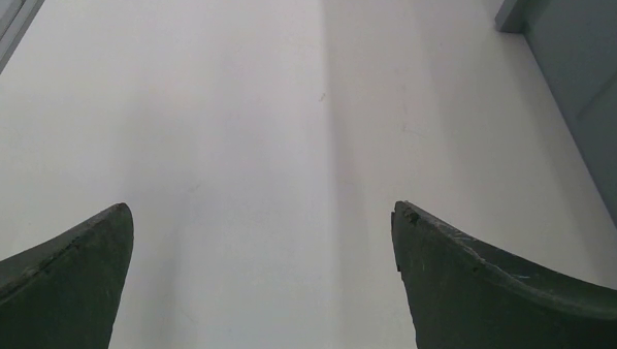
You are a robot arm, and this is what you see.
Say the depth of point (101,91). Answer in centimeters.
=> Roughly 30.4 centimeters from the viewpoint.
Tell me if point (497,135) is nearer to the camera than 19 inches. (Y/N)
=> Y
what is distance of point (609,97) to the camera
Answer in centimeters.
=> 29.2 centimeters, roughly.
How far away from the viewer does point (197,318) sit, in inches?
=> Point (197,318) sits about 8.8 inches away.
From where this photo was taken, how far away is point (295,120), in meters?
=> It's about 0.309 meters away.
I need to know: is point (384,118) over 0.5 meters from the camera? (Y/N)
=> N
